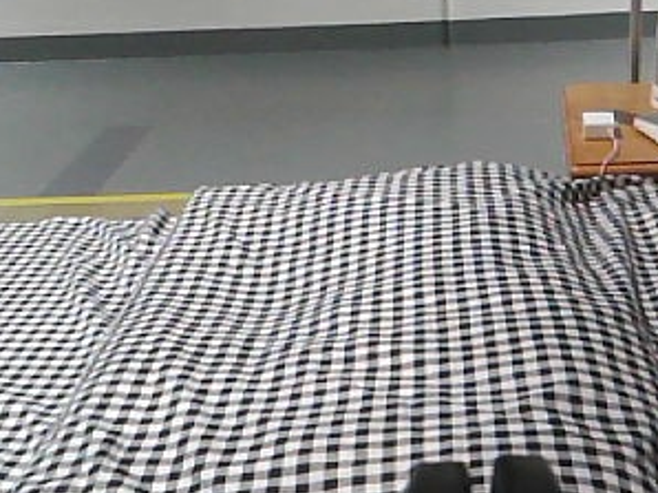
Along the camera's viewing axis, the spot at pixel x=464, y=350 is thirty-six inches out.
For the spot at pixel x=354, y=206 versus the spot at pixel x=54, y=147, closer to the camera is the spot at pixel x=354, y=206.
The actual distance between the spot at pixel x=643, y=275 and the spot at pixel x=513, y=418 is close to seventeen inches.
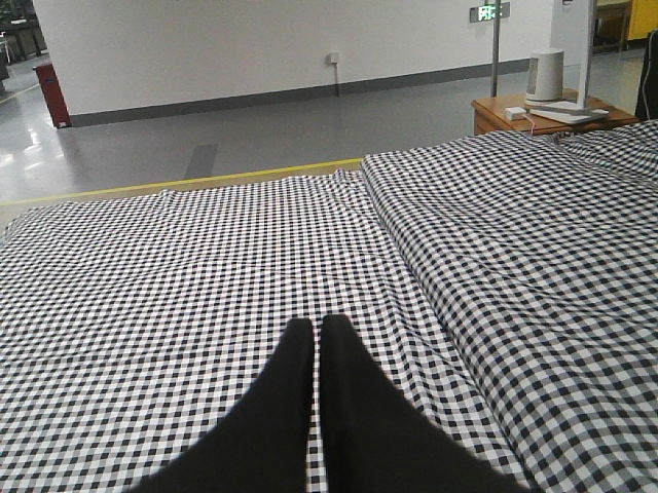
Along the camera's viewing axis, the grey floor seen at x=238, y=135 is one hundred forty-nine inches out.
For the spot at pixel x=119, y=222 versus the spot at pixel x=484, y=439, closer to the camera is the spot at pixel x=484, y=439.
The actual distance between the spot at pixel x=24, y=433 and the spot at pixel x=426, y=279 is close to twenty-five inches.
